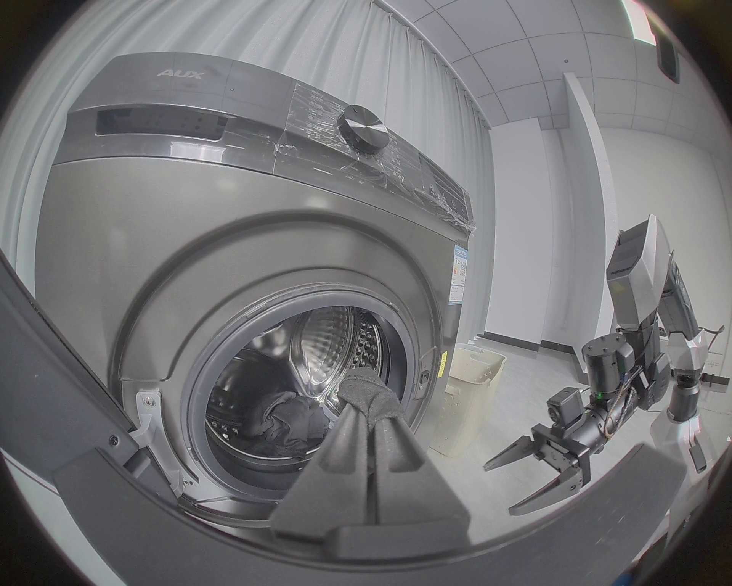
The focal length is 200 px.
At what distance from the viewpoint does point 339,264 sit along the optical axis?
0.211 metres

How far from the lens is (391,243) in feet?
0.800

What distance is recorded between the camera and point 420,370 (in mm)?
338

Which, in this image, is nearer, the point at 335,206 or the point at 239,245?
the point at 239,245

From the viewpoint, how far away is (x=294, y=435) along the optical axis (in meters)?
0.304

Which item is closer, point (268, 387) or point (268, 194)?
point (268, 194)

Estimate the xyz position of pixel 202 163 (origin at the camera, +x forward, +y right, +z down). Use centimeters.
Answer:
(10.7, -12.4, -9.7)

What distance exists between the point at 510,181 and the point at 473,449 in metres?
2.907

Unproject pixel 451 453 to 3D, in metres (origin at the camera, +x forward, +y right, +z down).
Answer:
(0.585, 0.326, 0.613)

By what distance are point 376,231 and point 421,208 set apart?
94mm

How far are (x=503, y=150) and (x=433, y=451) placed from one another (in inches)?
132.87

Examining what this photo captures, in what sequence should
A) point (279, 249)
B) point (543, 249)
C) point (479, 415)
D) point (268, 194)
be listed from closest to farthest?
1. point (268, 194)
2. point (279, 249)
3. point (479, 415)
4. point (543, 249)

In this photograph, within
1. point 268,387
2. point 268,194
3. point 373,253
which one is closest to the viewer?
point 268,194

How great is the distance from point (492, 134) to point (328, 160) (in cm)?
348.9

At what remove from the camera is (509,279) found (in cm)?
212.4

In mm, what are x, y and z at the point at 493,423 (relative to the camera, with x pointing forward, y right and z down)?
(767, 635, 655)

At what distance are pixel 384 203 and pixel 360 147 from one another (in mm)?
69

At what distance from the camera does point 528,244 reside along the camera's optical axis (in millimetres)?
1932

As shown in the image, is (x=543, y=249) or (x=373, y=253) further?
(x=543, y=249)

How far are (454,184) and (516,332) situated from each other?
98.26 inches

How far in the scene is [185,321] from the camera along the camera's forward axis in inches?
4.91

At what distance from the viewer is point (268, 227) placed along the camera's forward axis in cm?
15.7

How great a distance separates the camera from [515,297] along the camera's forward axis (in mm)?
2064
